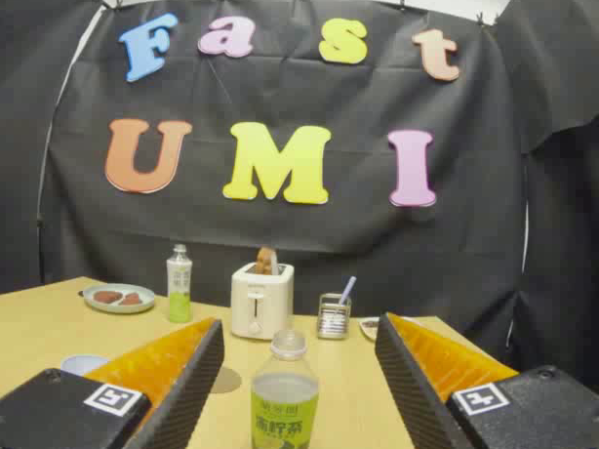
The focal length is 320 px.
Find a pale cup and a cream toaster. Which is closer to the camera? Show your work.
Pale cup: at (84, 365), depth ≈ 26.3 cm
Cream toaster: at (261, 302), depth ≈ 61.6 cm
Compare the depths: 26.3 < 61.6
Answer: pale cup
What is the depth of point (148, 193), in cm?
92.9
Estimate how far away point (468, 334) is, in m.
0.823
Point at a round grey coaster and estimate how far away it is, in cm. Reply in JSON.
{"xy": [226, 380], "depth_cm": 41.5}
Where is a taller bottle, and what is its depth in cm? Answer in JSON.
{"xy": [179, 285], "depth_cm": 67.7}
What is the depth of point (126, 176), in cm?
93.6
